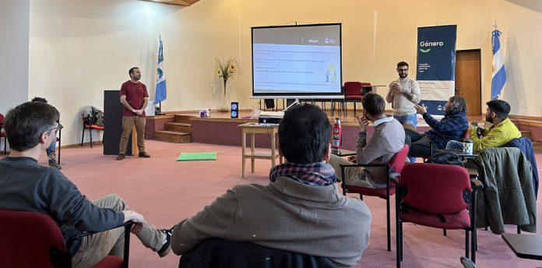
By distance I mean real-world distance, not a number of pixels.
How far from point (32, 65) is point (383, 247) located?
7.10m

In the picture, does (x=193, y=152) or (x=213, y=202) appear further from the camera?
(x=193, y=152)

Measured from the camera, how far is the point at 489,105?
3275 mm

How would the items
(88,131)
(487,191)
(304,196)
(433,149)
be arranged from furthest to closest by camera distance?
1. (88,131)
2. (433,149)
3. (487,191)
4. (304,196)

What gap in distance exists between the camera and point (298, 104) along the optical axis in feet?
4.39

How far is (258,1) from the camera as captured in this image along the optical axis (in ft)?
37.4

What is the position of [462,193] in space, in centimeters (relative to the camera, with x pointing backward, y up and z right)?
(-229, -34, 109)

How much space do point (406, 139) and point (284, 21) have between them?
26.0 feet

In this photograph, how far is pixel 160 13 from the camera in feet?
32.3

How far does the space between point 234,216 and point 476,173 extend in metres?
2.05

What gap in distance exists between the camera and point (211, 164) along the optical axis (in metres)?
6.03

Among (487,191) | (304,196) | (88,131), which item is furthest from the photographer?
(88,131)

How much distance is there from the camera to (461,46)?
962cm

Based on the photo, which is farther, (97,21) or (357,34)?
(357,34)

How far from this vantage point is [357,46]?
35.5 feet

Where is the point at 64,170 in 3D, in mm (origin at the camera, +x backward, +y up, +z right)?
(-5680, -509, -2904)

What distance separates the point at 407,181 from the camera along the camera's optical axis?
242cm

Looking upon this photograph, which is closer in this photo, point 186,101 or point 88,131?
point 88,131

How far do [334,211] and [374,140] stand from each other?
6.20ft

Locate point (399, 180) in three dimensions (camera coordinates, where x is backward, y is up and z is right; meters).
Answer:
(-2.56, -0.29, 0.81)

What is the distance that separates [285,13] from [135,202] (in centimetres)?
852

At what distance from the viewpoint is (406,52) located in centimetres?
1022

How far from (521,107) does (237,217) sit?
921cm
